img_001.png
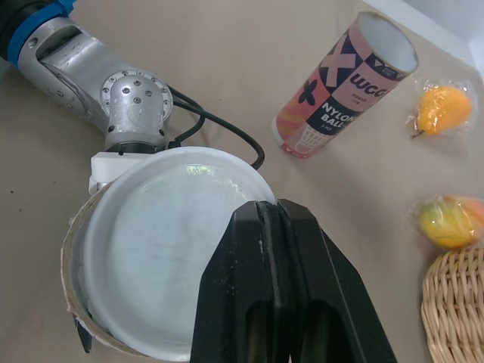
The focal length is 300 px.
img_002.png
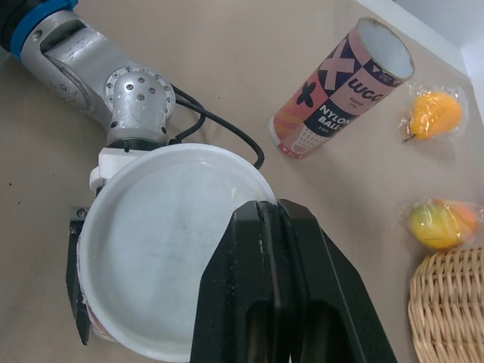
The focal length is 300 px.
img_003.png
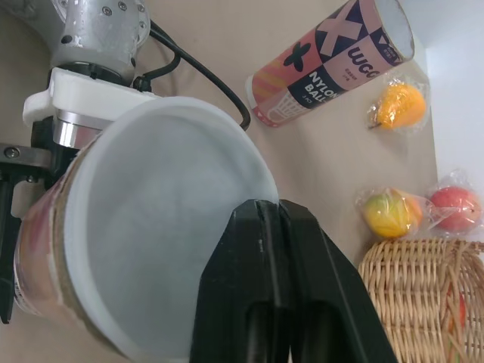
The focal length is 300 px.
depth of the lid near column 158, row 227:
0.104 meters
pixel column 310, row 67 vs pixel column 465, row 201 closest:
pixel column 310, row 67
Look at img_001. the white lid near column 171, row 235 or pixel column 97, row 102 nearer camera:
the white lid near column 171, row 235
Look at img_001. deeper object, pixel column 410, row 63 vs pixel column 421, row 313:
pixel column 421, row 313
